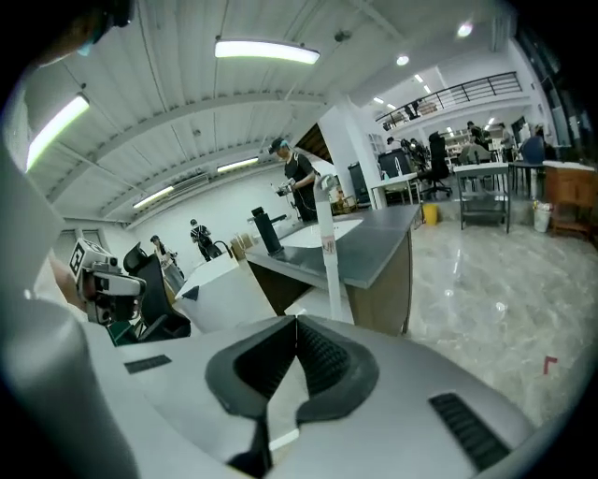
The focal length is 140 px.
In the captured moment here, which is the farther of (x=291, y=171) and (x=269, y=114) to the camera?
(x=269, y=114)

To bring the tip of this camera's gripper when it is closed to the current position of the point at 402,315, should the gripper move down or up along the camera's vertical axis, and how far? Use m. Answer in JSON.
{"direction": "down", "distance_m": 0.275}

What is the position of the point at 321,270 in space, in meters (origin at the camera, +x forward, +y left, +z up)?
(0.286, -0.047, -0.056)

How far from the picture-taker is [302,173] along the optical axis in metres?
1.573

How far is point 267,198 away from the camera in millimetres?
4429

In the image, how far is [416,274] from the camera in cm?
104.8

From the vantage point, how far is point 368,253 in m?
0.276

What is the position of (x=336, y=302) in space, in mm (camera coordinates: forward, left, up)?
(244, -69, -108)

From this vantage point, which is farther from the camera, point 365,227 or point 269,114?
point 269,114

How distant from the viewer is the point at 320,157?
13.927 ft

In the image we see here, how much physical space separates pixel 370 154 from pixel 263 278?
2.736 meters

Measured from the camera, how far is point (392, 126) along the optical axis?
4.000 meters

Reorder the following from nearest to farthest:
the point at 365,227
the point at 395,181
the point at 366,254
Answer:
the point at 366,254, the point at 365,227, the point at 395,181

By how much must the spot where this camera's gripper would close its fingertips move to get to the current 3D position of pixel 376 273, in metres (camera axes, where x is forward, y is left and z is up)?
(0.102, -0.130, 0.005)

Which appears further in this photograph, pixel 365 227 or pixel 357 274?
pixel 365 227

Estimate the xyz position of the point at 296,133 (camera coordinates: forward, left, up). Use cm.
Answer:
(320.8, 6.0, 294.0)

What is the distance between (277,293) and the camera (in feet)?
3.299

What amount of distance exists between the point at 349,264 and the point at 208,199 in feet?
14.848

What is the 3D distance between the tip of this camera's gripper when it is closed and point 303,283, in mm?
1062

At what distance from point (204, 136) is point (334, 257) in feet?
10.693

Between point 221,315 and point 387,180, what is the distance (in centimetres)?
302.6

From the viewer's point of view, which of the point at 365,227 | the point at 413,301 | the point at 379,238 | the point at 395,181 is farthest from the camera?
the point at 395,181

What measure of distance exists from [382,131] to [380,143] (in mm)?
781

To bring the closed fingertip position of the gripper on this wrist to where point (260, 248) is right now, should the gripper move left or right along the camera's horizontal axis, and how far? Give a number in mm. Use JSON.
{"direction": "left", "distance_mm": 199}

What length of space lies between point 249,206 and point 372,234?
4.350 meters

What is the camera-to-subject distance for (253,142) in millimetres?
3025

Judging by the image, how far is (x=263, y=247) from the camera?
28.51 inches
